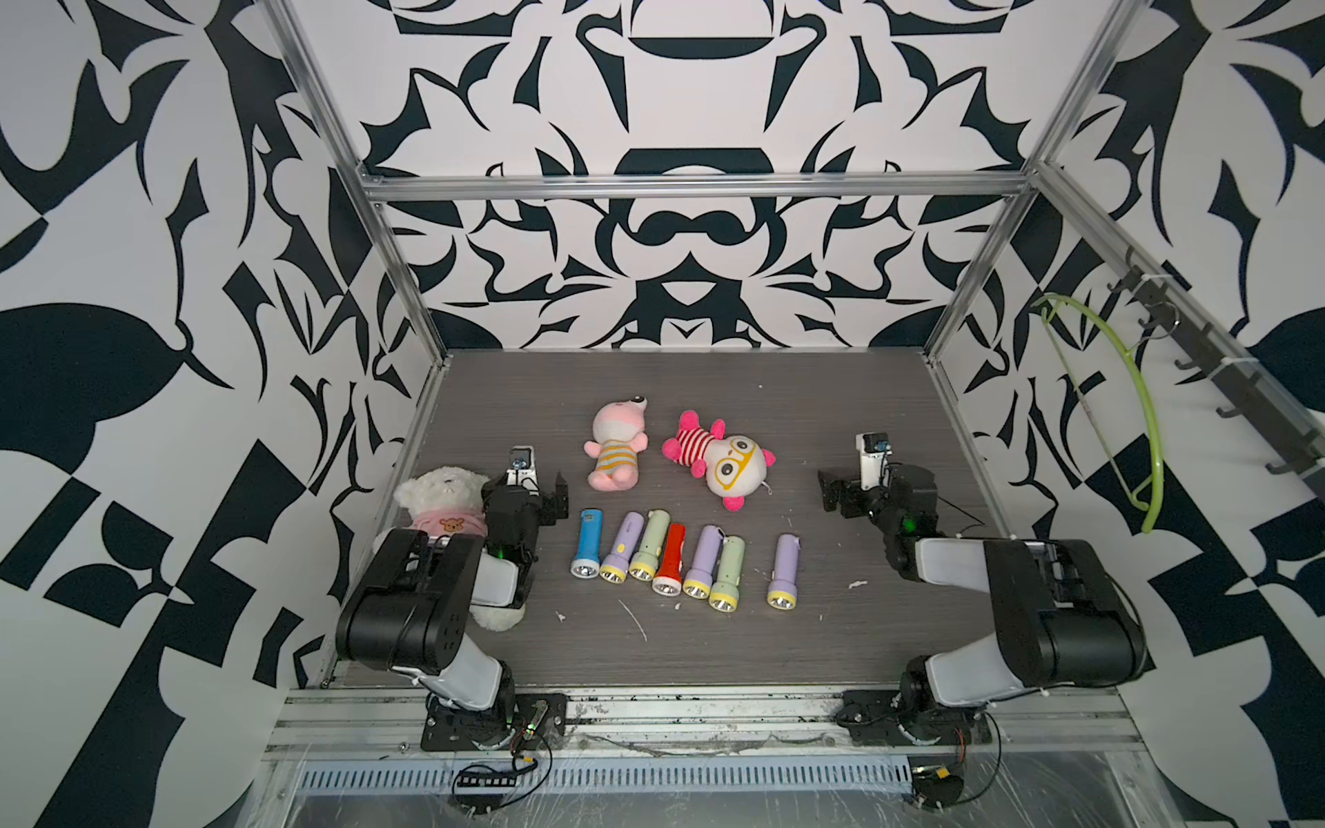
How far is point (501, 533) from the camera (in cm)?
72.4
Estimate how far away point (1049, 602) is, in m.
0.470
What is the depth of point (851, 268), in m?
1.108
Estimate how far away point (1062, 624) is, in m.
0.461
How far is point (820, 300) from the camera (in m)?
1.173
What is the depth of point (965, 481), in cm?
103.6
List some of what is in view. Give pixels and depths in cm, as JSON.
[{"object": "pink plush striped shirt", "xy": [621, 433], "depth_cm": 99.5}]
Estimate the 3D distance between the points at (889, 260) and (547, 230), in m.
0.704
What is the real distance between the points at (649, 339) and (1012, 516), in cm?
84.1
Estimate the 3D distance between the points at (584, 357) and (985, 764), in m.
1.026
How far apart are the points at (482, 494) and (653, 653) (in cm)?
37.6
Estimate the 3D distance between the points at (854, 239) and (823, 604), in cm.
69.7
